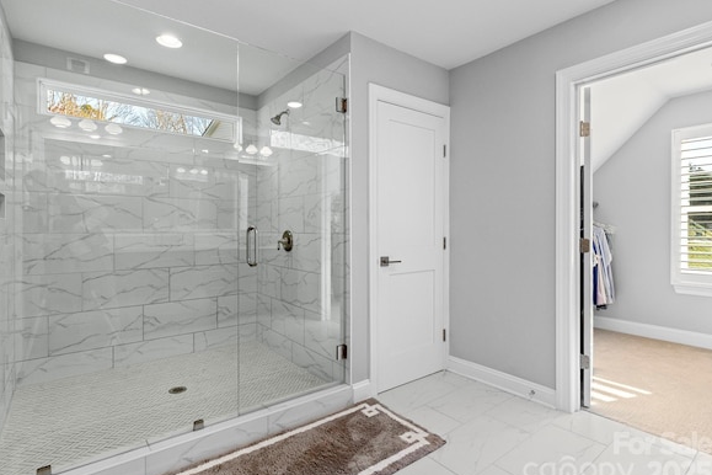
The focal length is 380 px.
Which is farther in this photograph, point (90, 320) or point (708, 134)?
point (708, 134)

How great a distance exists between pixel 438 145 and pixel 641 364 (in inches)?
102

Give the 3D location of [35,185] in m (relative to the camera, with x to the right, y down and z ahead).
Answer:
(-1.98, -0.32, 2.26)

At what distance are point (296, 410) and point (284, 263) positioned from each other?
3.31ft

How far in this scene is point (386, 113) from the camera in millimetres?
2771

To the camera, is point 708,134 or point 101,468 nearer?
point 101,468

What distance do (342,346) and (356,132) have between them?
150 centimetres

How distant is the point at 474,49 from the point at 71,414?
3.55 meters

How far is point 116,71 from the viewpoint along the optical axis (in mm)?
2449

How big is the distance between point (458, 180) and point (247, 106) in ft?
5.68

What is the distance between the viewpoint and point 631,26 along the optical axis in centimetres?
216

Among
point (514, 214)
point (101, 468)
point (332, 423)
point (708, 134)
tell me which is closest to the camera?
point (101, 468)

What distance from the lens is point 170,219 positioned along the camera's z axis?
285cm

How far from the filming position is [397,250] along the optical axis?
112 inches

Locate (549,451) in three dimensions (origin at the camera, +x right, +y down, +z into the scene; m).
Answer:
(1.03, 1.14, 2.01)

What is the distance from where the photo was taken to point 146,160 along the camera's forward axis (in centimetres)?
275

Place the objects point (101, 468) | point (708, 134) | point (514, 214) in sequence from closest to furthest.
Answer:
point (101, 468) → point (514, 214) → point (708, 134)

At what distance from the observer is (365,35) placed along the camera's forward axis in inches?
103

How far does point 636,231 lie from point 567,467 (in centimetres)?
321

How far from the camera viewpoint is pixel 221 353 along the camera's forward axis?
296cm

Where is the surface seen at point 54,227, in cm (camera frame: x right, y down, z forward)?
(-196, -7, 239)

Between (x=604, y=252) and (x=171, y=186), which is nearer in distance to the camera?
(x=171, y=186)

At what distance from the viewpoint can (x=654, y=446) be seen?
2069mm
